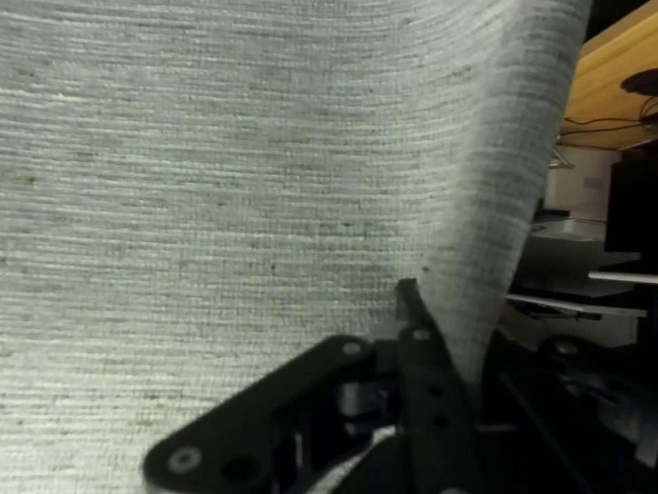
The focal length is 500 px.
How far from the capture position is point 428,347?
0.397 ft

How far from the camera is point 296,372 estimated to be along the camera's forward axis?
0.365 feet

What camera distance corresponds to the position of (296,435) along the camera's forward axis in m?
0.102

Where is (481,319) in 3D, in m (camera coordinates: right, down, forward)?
(0.041, 0.020, 0.136)

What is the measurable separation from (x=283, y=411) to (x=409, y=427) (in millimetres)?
25

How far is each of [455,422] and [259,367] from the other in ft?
0.346

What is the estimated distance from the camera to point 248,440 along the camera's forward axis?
91mm

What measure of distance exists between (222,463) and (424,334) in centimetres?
6.2

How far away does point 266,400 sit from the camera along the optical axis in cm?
10.1

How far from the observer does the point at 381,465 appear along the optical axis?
3.44 inches

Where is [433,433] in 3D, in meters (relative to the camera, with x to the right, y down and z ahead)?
(0.018, 0.032, 0.086)

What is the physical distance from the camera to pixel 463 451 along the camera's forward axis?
0.080 m

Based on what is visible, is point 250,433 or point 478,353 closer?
point 250,433

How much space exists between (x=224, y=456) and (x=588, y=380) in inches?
3.15

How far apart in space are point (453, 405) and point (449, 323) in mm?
41

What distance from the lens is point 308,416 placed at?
0.104 metres

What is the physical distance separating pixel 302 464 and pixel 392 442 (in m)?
0.023

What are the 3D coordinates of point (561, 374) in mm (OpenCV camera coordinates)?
(52, 29, 114)

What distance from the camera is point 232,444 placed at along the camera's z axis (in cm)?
9.0
